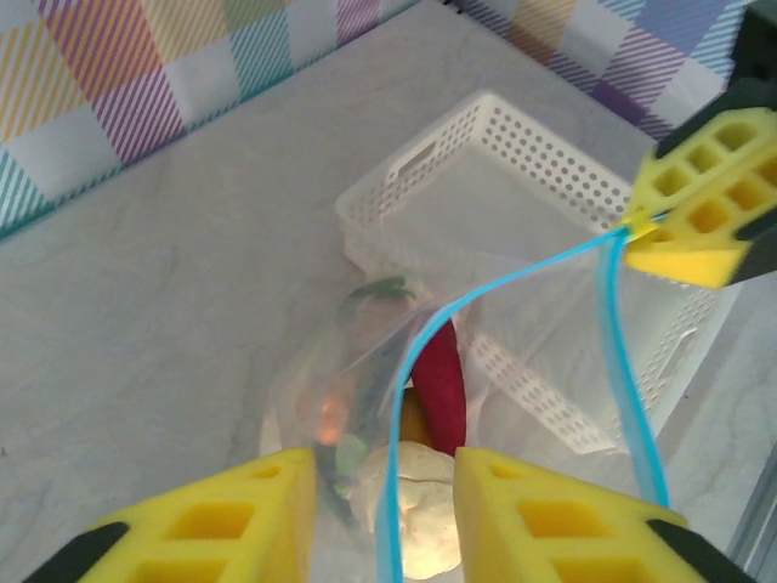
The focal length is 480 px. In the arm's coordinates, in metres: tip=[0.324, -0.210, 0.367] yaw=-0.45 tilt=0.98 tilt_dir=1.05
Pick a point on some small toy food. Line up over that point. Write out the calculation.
Small toy food: at (425, 510)
Going straight down, the gripper lands at: (341, 543)
Gap right in the image ≈ 0.043 m
Gap up in the image ≈ 0.010 m
Image right, in the arm's axes = (cos(yaw), sin(yaw)) = (cos(-0.45), sin(-0.45)) = (0.900, -0.435)
Image up, in the arm's axes = (-sin(yaw), cos(yaw)) = (0.435, 0.900)
Move = gap right × image right + gap up × image up = 0.043 × (0.900, -0.435) + 0.010 × (0.435, 0.900) = (0.043, -0.010) m
Goal = tip + move = (0.324, -0.210) + (0.043, -0.010) = (0.367, -0.220) m
Distance to move = √(0.043² + (-0.010)²) = 0.044 m
Lined up already (within 0.02 m)? 0.044 ≥ 0.02, so no
